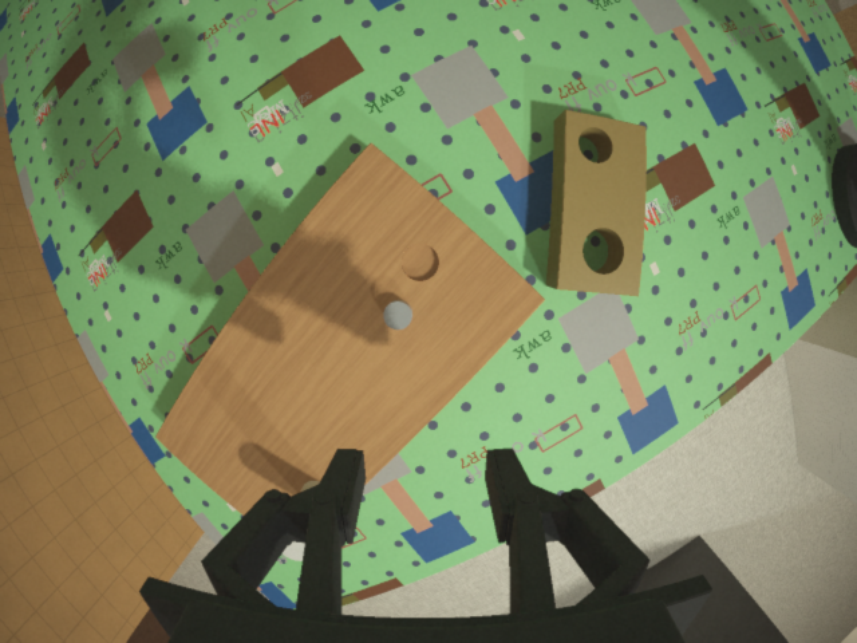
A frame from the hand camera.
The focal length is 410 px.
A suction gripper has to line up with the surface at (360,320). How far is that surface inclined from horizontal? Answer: 0°.
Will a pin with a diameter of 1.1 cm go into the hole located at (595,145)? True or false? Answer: True.
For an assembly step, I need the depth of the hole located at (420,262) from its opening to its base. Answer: 0.4 cm.
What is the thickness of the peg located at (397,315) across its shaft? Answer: 1.3 cm.
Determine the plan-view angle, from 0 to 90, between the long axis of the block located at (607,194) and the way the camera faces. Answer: 3°.
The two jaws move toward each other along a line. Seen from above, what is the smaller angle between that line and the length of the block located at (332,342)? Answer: 48°.
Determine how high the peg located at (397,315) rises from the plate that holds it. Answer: 0.7 cm.
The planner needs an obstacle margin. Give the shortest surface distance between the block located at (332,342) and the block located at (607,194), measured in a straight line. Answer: 0.8 cm.
